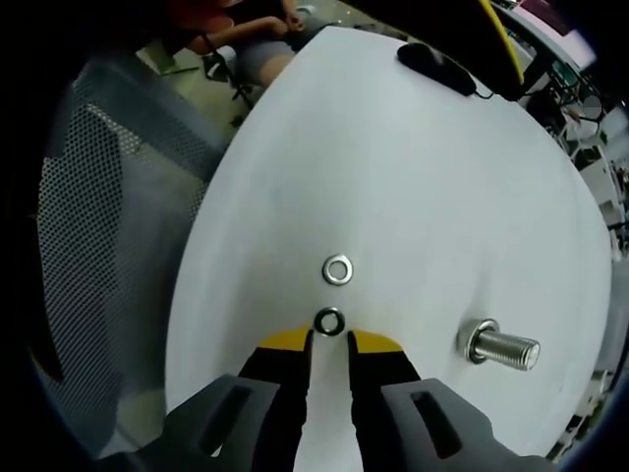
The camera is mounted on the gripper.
Point x=203, y=98 vs point x=185, y=337: how much deeper into the scene is the first?
A. 19 centimeters
B. 71 centimeters
C. 30 centimeters
D. 46 centimeters
=> B.
What depth would a depth sensor at the camera report for the table near x=423, y=177?
A. 9 centimeters
B. 3 centimeters
C. 14 centimeters
D. 5 centimeters
=> C.
Find the depth of point x=456, y=326.
A. 6 centimeters
B. 12 centimeters
=> B.
How much distance lies between point x=456, y=326 and the table near x=423, y=177, point to point?
A. 12 centimeters
B. 6 centimeters
=> A.
Checking: how far is point x=424, y=261 from my camera right now?
A. 6 centimeters
B. 19 centimeters
C. 13 centimeters
D. 9 centimeters
=> C.
Work out how far point x=300, y=260 is from the camera's viewpoint.
A. 6 centimeters
B. 13 centimeters
=> B.
How far are point x=424, y=261 and point x=203, y=98 from each other?
A. 13 centimeters
B. 131 centimeters
C. 61 centimeters
D. 28 centimeters
=> B.
the depth at point x=173, y=324?
A. 47 centimeters
B. 12 centimeters
C. 6 centimeters
D. 24 centimeters
=> B.
